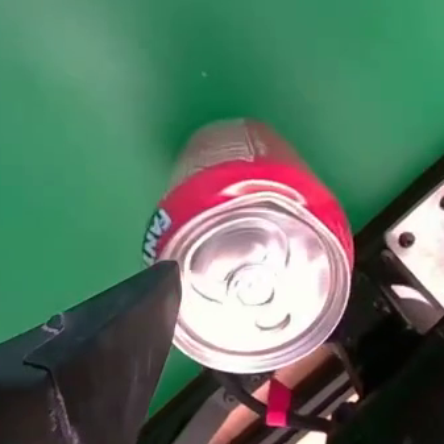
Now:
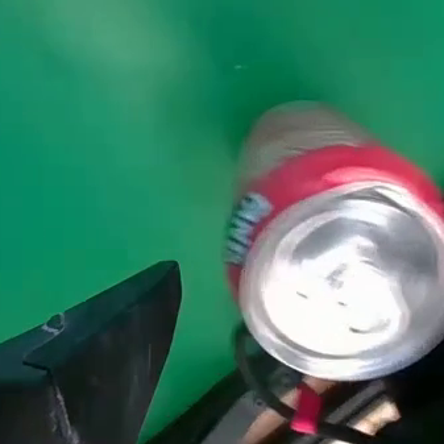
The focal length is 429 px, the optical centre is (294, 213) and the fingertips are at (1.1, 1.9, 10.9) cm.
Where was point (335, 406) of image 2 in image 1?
[305, 399]
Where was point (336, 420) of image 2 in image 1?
[307, 412]
